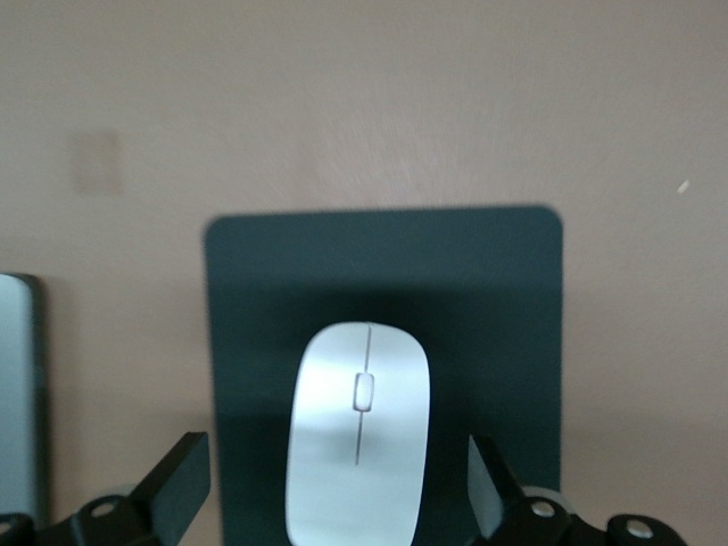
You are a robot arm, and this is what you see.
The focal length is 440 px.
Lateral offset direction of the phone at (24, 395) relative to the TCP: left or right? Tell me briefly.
It's left for the phone at (24, 395).

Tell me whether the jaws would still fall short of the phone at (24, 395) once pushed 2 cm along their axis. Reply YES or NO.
YES

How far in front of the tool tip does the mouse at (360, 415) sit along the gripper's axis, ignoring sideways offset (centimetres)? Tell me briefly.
The mouse at (360, 415): 1.7 cm.

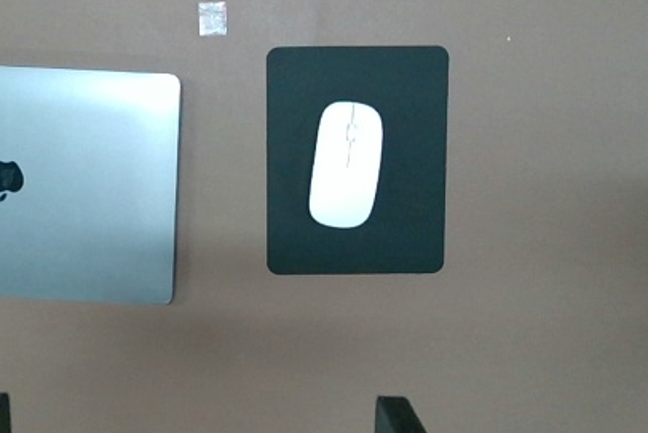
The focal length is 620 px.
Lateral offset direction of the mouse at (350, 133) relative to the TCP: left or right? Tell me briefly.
It's right for the mouse at (350, 133).

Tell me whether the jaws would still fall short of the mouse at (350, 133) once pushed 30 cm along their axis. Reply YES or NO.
YES

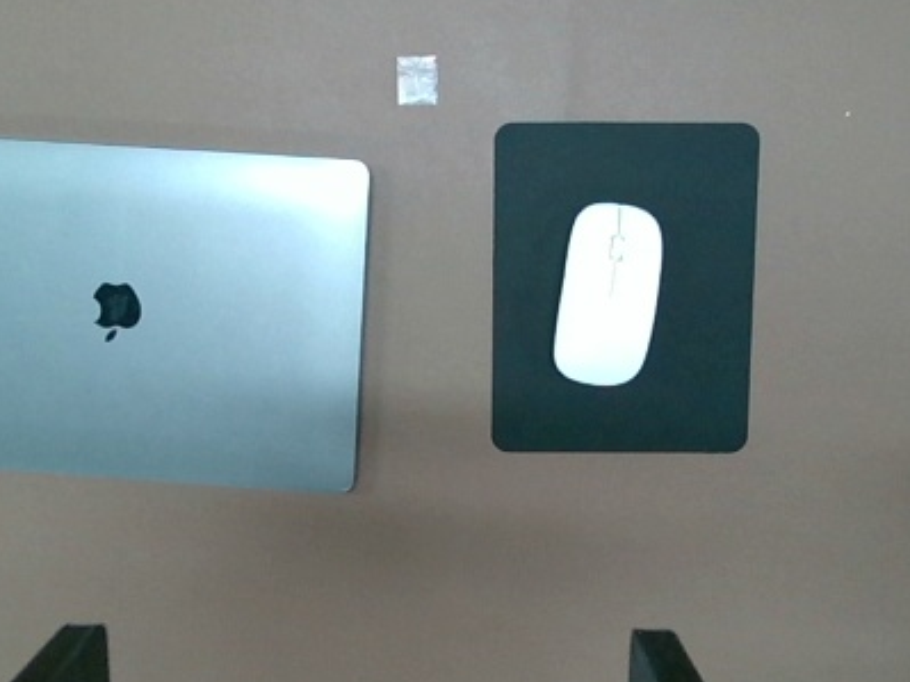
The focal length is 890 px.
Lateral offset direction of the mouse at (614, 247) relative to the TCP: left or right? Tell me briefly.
It's right for the mouse at (614, 247).

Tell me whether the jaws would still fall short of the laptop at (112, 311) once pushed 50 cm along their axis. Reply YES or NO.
NO

